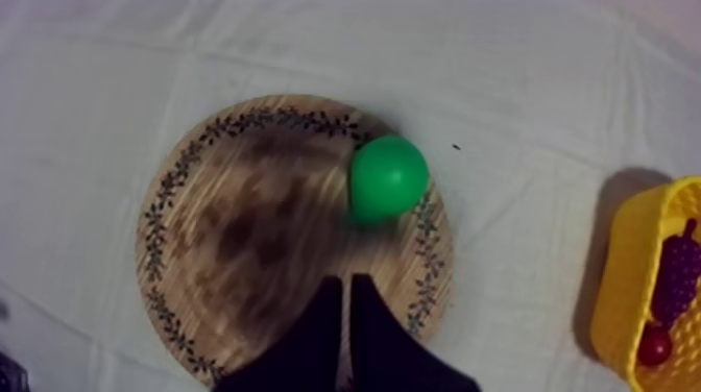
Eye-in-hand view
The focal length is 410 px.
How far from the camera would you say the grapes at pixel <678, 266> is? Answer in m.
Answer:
0.342
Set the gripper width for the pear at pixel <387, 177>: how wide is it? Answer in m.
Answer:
0.064
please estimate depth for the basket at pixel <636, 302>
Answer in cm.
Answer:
28.4
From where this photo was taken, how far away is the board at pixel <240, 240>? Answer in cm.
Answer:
37.0
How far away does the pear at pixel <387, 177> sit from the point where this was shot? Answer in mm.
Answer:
312
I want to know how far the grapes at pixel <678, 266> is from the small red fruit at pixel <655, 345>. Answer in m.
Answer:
0.092
